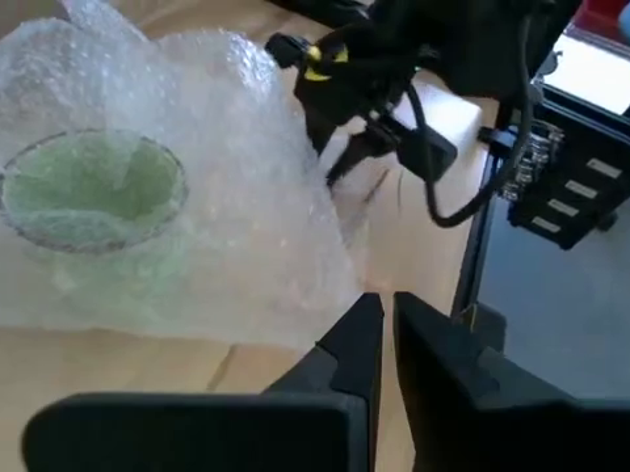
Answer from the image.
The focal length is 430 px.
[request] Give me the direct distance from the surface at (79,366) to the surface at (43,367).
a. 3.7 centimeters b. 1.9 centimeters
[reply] b
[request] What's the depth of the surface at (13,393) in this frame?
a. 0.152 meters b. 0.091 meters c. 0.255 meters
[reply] c
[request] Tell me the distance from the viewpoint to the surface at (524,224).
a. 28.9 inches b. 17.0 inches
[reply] a
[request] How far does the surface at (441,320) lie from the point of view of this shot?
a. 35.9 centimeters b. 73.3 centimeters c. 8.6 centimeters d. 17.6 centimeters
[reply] c
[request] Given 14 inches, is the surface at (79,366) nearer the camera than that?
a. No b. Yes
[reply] b
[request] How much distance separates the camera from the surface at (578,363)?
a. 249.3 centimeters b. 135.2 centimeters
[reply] b
